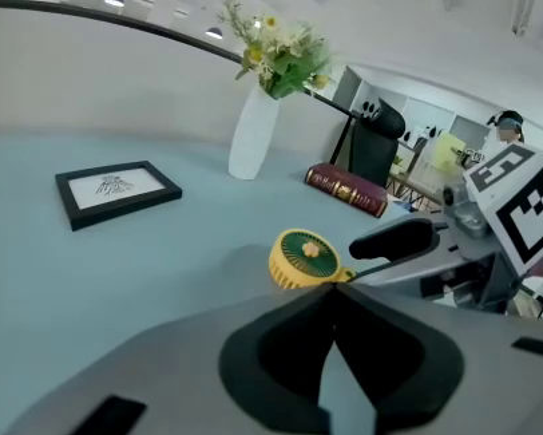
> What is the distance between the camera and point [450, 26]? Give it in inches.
Looks like 56.0 inches.
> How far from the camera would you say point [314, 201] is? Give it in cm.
About 44.6 centimeters from the camera.
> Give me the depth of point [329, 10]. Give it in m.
Roughly 2.841 meters from the viewpoint.
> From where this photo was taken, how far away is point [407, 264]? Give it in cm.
I'd say 13.2 centimeters.
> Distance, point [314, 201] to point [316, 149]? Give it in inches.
22.1 inches
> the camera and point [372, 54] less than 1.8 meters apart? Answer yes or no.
No
